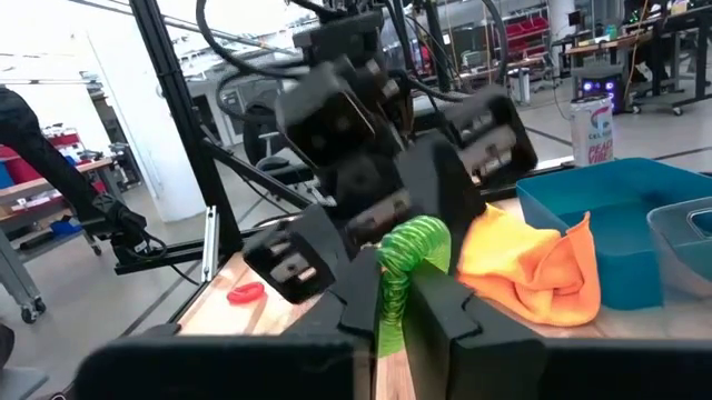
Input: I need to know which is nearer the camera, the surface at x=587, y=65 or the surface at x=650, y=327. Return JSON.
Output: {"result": "surface at x=650, y=327"}
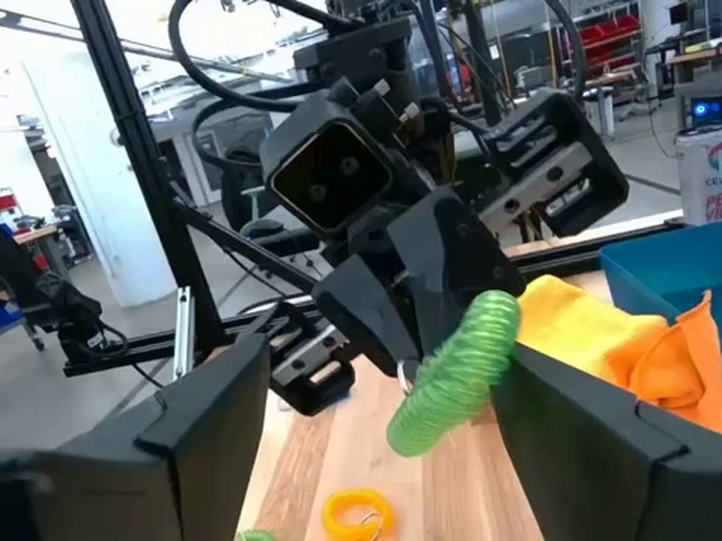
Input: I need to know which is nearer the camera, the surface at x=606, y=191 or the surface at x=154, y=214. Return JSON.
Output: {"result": "surface at x=606, y=191"}
